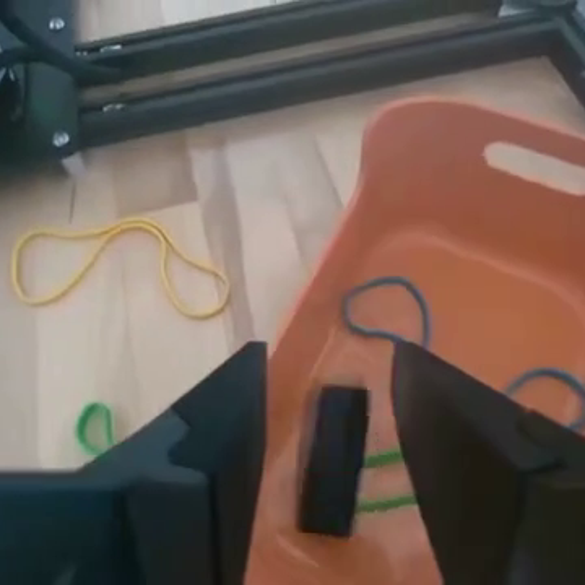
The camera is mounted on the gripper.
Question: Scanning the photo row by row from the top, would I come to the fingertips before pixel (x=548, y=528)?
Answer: Yes.

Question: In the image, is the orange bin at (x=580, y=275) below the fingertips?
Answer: No.

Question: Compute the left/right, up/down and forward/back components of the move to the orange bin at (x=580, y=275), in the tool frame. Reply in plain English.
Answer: The gripper should go 5.4 inches to the right, 1.0 inches down and 5.6 inches forward.

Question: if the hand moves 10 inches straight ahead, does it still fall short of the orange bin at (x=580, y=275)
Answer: No.

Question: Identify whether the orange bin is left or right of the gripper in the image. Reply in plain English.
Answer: Right for the orange bin.

